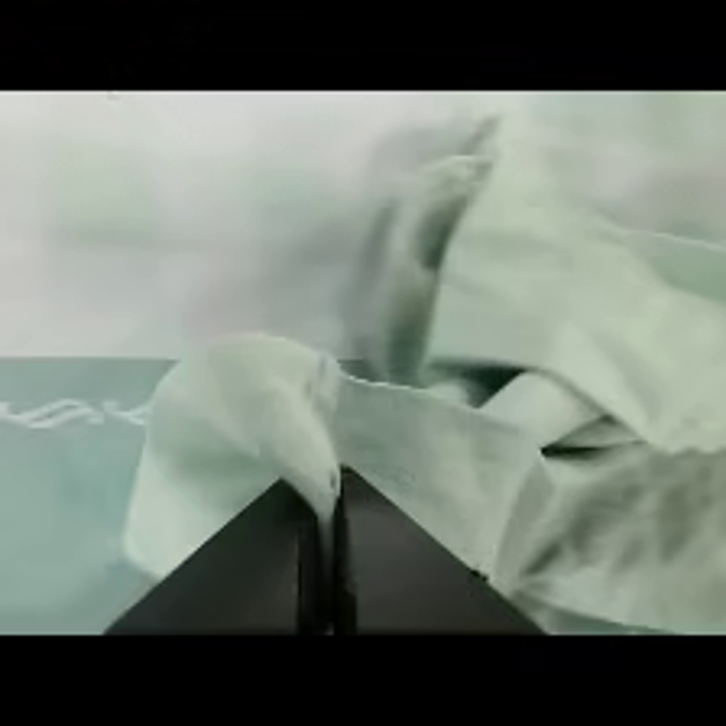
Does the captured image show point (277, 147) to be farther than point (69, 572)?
Yes

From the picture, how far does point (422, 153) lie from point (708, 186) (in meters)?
0.197

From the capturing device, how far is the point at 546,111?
389 mm

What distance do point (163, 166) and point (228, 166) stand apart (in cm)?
2.6

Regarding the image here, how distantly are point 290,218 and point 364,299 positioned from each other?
1.75 inches

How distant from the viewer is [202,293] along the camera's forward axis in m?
0.287

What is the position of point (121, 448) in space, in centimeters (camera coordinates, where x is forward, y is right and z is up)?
(26.4, -7.3, -2.5)

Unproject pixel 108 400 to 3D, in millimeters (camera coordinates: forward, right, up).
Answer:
(264, -78, -8)

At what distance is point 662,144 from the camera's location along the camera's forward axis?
1.407 feet

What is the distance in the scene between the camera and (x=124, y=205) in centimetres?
27.8

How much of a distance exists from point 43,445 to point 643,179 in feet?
1.089

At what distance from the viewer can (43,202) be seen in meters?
0.265

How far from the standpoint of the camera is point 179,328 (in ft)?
0.921

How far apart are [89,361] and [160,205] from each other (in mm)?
64

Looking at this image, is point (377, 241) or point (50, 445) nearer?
point (50, 445)

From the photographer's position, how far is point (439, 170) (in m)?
0.346

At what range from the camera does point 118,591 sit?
25.6 cm

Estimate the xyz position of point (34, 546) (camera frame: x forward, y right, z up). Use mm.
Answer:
(246, -96, -54)

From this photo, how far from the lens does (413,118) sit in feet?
1.142

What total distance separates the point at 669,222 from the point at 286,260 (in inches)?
9.20
